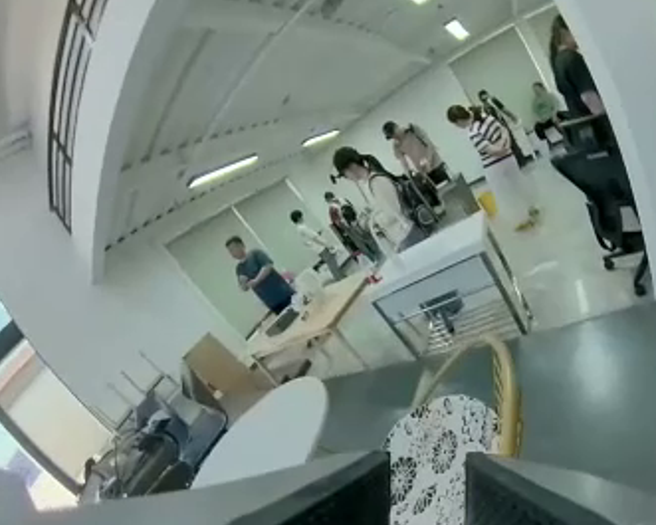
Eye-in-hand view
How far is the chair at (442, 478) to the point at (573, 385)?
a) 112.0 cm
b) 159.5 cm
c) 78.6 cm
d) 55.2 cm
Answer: c
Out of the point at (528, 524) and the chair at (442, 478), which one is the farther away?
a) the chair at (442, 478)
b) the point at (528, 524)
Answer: a
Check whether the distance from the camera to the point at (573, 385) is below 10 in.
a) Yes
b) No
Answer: b
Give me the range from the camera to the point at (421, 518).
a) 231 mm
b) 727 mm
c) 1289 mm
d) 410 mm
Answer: d
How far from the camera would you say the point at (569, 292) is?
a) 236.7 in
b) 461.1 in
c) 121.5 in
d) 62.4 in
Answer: d
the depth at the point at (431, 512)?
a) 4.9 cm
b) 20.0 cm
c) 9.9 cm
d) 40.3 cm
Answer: d
